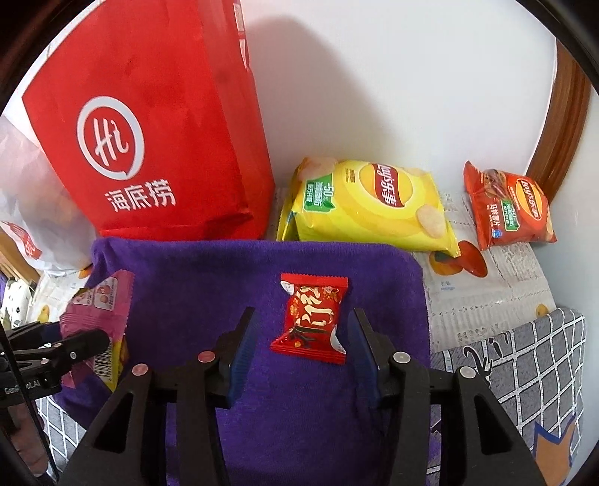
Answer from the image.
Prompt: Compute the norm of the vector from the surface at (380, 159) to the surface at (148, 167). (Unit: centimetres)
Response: 26 cm

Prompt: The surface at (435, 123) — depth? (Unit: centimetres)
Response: 22 cm

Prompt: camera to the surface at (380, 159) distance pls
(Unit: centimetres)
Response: 27 cm

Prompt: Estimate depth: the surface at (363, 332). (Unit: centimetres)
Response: 9 cm

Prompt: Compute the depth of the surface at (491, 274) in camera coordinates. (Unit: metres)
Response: 0.20 m

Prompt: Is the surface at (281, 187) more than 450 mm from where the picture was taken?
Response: No

